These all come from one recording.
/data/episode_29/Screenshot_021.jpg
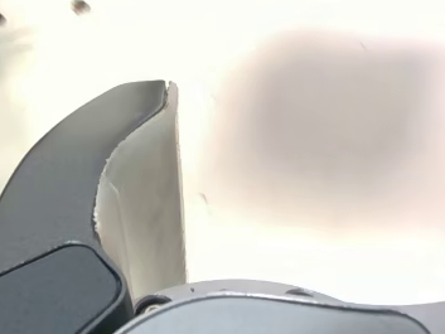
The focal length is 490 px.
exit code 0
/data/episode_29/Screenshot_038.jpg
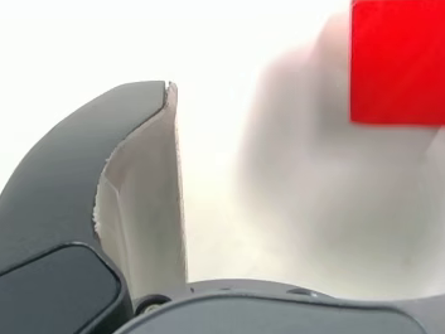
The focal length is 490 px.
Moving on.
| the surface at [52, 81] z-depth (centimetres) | 22.2 |
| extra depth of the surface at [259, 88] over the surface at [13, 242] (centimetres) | 12.7 |
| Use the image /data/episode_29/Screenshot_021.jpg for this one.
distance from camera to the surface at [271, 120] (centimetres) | 28.7 |
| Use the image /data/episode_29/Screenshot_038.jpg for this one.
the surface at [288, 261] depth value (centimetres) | 24.5 |
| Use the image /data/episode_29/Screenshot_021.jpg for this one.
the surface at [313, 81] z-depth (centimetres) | 26.9 |
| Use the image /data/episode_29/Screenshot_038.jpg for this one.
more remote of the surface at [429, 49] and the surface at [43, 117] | surface at [43, 117] |
